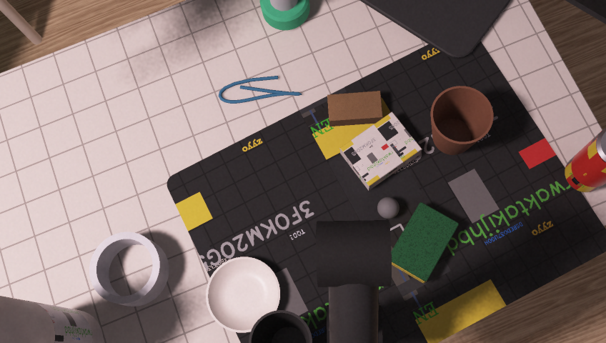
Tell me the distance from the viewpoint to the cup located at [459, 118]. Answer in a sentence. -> It's 96.1 centimeters away.
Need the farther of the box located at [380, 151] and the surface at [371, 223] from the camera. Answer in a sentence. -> The box located at [380, 151] is the more distant one.
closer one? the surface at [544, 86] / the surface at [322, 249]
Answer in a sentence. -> It looks like the surface at [322, 249] is nearer.
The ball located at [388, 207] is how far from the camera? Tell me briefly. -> Depth: 91.1 centimeters.
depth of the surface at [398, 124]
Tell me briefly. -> Maybe 94.4 centimeters.
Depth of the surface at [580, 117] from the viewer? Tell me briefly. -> 95.8 centimeters from the camera.
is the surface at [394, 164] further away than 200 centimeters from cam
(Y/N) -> N
